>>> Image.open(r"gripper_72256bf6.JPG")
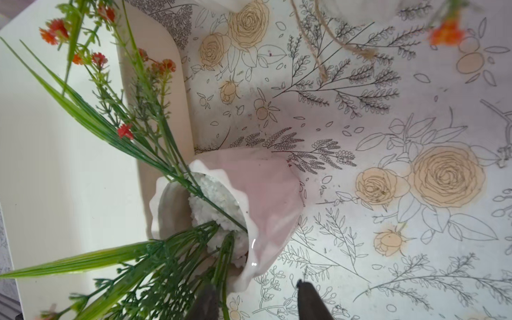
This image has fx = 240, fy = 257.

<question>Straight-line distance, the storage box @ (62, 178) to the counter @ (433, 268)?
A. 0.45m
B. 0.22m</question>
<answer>A. 0.45m</answer>
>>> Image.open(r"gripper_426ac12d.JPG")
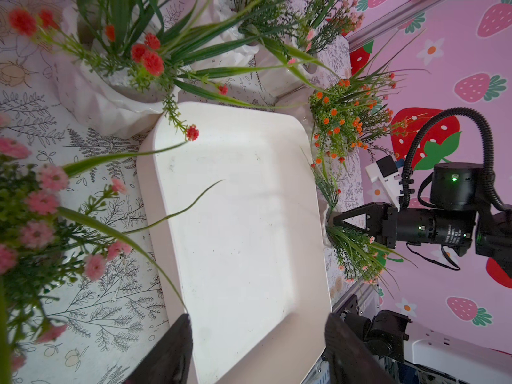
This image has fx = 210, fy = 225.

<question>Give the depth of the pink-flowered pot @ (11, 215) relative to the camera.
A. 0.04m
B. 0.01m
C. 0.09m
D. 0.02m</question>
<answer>C. 0.09m</answer>
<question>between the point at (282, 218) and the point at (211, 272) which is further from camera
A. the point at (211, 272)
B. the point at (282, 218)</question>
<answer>B. the point at (282, 218)</answer>
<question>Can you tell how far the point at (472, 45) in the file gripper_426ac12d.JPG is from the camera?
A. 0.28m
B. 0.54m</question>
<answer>B. 0.54m</answer>
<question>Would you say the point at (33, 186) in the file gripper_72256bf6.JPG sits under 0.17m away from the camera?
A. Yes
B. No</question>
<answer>B. No</answer>
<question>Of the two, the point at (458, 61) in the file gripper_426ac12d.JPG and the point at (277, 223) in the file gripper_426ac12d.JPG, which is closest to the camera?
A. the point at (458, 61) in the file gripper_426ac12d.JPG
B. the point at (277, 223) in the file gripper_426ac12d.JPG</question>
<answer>B. the point at (277, 223) in the file gripper_426ac12d.JPG</answer>
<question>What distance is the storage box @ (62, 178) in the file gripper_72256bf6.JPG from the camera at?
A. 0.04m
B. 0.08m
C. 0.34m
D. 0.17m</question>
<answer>C. 0.34m</answer>
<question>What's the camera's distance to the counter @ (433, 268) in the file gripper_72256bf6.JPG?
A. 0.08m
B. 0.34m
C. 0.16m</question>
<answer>C. 0.16m</answer>
